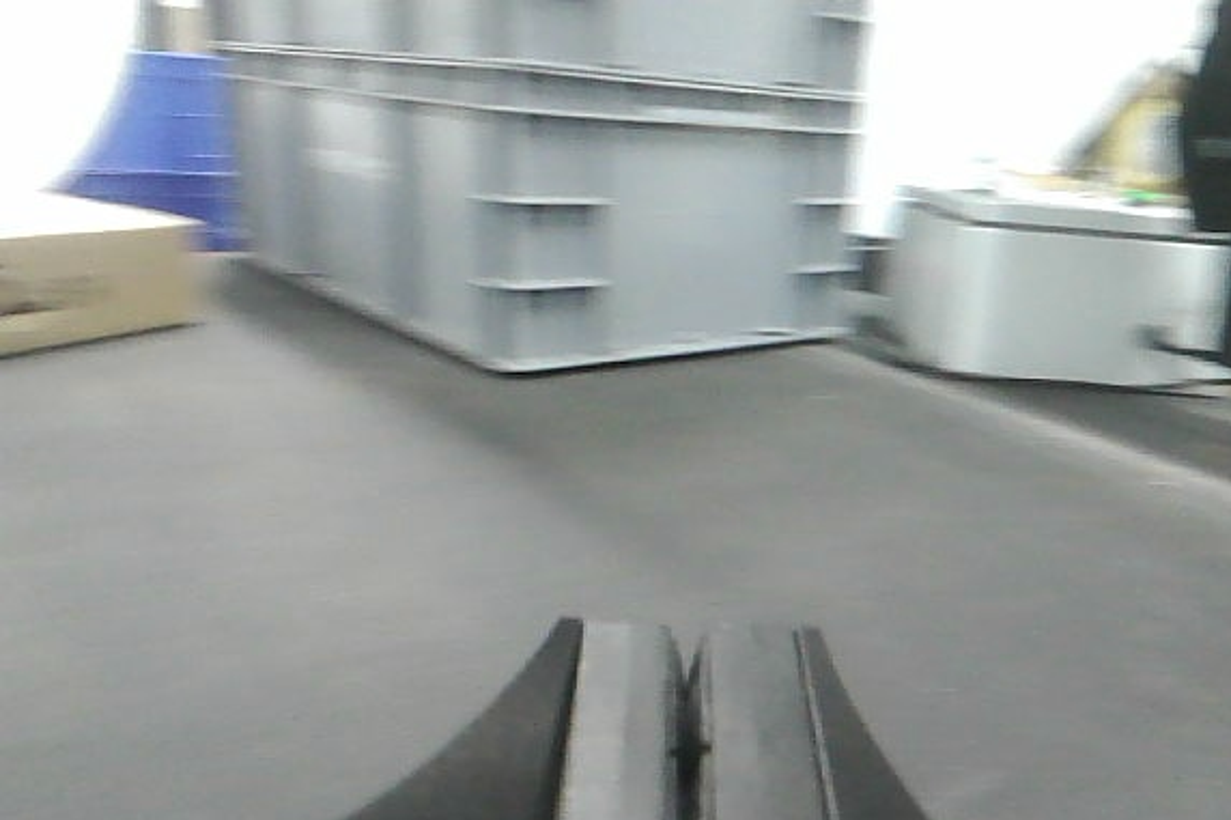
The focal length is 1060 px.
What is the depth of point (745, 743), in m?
0.089
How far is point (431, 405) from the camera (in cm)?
74.4
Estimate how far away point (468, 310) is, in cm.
84.1
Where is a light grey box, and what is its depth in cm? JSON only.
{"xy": [1053, 283], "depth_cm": 91.0}
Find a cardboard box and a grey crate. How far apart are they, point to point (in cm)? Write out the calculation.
Cardboard box: pixel (87, 267), depth ≈ 82.4 cm
Grey crate: pixel (539, 173), depth ≈ 79.9 cm
Offset in the image plane ≈ 35.6 cm
Depth offset = 82.4 - 79.9 = 2.5 cm
Distance = √(offset in the image plane² + depth offset²) = √(35.6² + 2.5²) = 35.7 cm
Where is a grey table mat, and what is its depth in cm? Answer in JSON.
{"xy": [323, 560], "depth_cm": 49.6}
